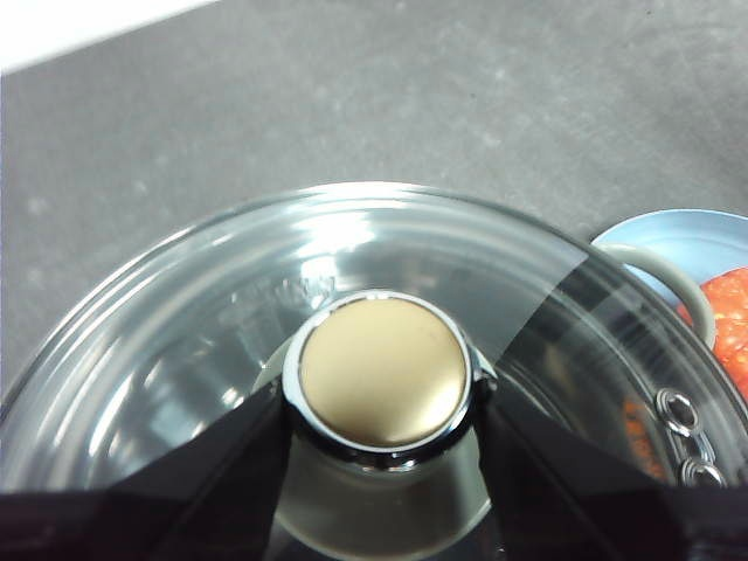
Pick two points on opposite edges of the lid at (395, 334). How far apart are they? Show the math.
Physical size ≈ 24.7 cm
Endpoints: (50, 338), (689, 332)
Size in the image = √((689 − 50)² + (338 − 332)²) = 639 px
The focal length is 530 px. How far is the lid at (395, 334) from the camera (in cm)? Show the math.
Depth = focal length × physical size ÷ size in the image = 530 × 24.7 ÷ 639 = 20.5 cm
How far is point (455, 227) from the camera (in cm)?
24.5
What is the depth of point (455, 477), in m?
0.122
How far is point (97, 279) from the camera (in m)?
0.388
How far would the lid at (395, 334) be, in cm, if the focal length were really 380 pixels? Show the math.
Depth = focal length × physical size ÷ size in the image = 380 × 24.7 ÷ 639 = 14.7 cm
